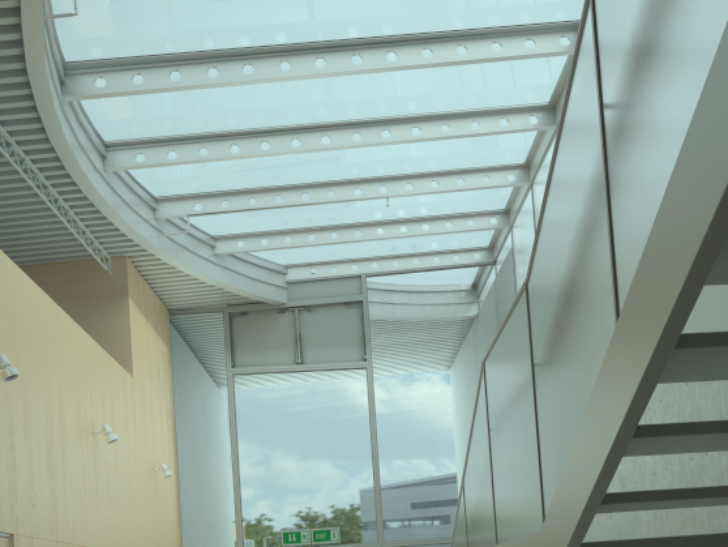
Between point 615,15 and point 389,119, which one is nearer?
point 615,15

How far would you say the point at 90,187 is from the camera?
36.4ft

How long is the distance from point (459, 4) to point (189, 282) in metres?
6.64

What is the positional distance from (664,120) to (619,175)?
1.41 feet

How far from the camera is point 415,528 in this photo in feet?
51.2

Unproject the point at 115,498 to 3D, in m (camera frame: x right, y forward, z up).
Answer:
(-2.55, 11.46, -2.29)

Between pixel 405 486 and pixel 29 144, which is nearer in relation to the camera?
pixel 29 144

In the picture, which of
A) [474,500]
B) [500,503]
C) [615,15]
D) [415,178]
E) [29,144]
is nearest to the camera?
[615,15]

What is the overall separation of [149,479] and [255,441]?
2.68 meters

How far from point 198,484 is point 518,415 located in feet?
38.0

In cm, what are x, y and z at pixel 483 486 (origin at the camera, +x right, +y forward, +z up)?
(67, 623, -120)

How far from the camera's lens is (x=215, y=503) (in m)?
15.7

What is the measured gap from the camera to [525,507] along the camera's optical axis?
474 cm

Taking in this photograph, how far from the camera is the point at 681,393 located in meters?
7.46

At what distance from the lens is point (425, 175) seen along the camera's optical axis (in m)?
13.4

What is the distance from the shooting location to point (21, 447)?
843cm

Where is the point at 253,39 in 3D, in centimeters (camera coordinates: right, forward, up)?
(-86, 981, 182)

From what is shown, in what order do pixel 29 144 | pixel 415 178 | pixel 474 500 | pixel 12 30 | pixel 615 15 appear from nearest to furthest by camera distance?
1. pixel 615 15
2. pixel 474 500
3. pixel 12 30
4. pixel 29 144
5. pixel 415 178

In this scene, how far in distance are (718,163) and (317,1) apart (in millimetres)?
7436

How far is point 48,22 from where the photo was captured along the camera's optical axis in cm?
899

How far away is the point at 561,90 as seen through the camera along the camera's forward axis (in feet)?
37.5

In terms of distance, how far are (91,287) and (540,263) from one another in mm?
10000

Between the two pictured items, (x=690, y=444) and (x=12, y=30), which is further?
(x=12, y=30)
